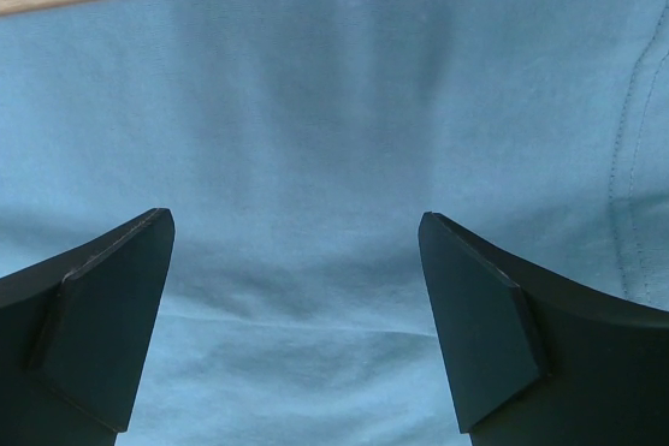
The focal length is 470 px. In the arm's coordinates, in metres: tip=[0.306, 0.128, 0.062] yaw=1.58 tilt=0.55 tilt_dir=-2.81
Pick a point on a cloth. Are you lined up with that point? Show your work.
Cloth: at (301, 112)
Spot straight below the gripper: (317, 168)
Gap right in the image ≈ -0.007 m
Gap up in the image ≈ 0.024 m
Image right, in the arm's axes = (cos(yaw), sin(yaw)) = (cos(1.58), sin(1.58)) = (-0.009, 1.000)
Image up, in the arm's axes = (-sin(yaw), cos(yaw)) = (-1.000, -0.009)
Move = gap right × image right + gap up × image up = -0.007 × (-0.009, 1.000) + 0.024 × (-1.000, -0.009) = (-0.024, -0.007) m
Target = tip + move = (0.306, 0.128) + (-0.024, -0.007) = (0.282, 0.121) m
Distance to move = √((-0.024)² + (-0.007)²) = 0.025 m
Lined up (within 0.02 m)? 0.025 ≥ 0.02, so no
